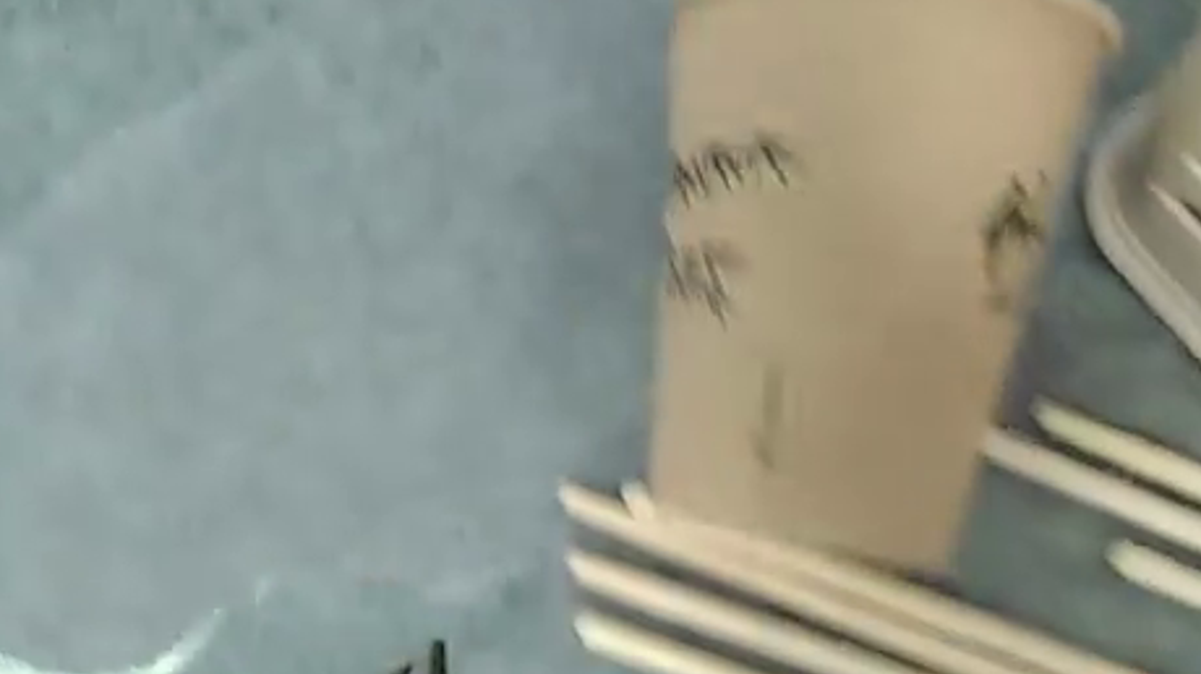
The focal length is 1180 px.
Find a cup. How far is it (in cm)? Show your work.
Position in the image: (862, 223)
Edge pixels: (669, 193), (1033, 279)
Size in the image = √((1033 - 669)² + (279 - 193)²) = 374 px
True size ≈ 5.9 cm
Distance from the camera = focal length × true size / size in the image = 1180 × 5.9 / 374 = 18.6 cm
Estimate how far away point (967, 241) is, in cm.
17.6
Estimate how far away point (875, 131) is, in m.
0.172
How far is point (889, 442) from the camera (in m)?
0.186
